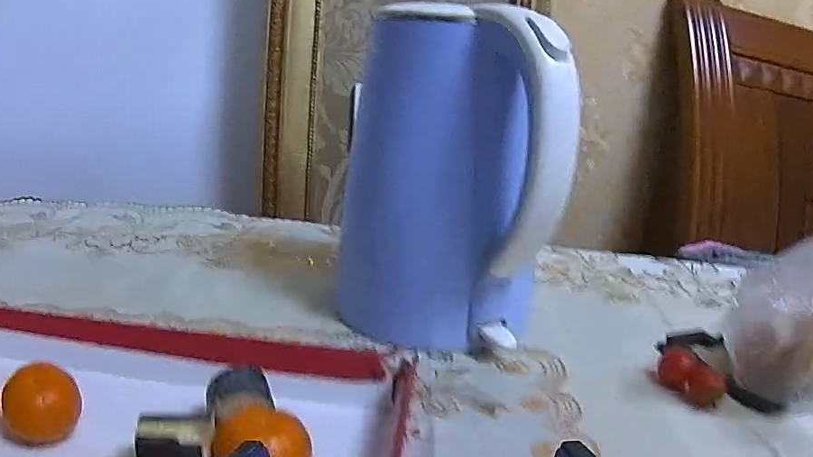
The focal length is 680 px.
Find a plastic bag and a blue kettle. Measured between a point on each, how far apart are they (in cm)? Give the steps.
Plastic bag: at (808, 316), depth ≈ 35.4 cm
Blue kettle: at (467, 114), depth ≈ 41.5 cm
Offset in the image plane ≈ 23.8 cm
Depth offset = 41.5 − 35.4 = 6.1 cm
Total distance = √(offset in the image plane² + depth offset²) = √(23.8² + 6.1²) = 24.6 cm
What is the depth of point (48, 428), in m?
0.297
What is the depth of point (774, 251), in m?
1.033
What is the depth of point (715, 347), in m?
0.490
